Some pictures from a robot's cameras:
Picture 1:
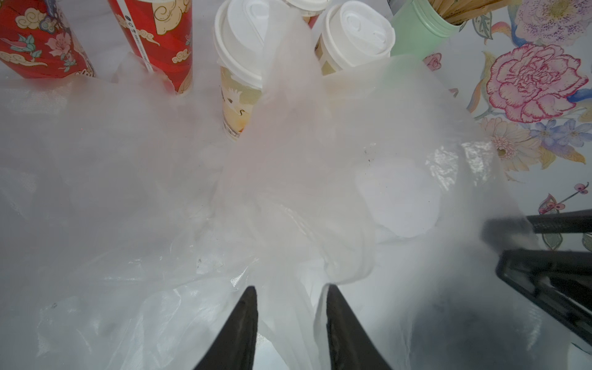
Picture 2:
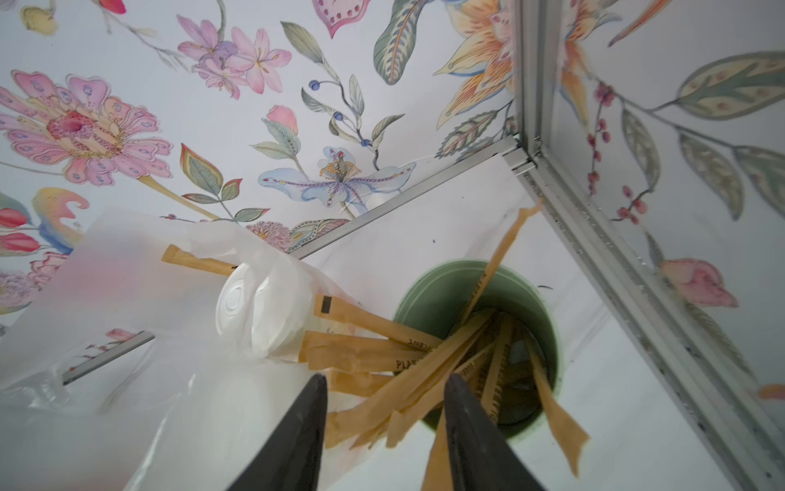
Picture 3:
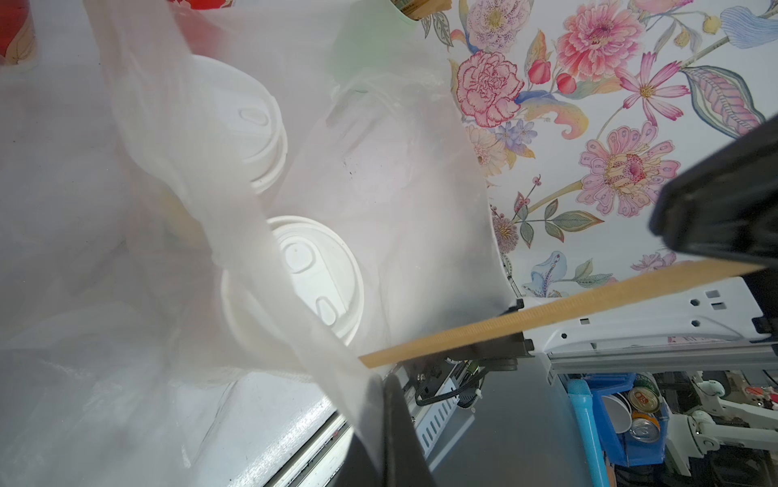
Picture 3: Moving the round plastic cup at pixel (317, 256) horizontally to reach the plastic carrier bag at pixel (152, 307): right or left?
Left
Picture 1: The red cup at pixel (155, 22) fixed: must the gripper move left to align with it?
Yes
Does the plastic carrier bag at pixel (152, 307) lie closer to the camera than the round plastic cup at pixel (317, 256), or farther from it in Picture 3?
Farther
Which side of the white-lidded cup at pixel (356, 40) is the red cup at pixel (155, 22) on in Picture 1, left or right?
Left
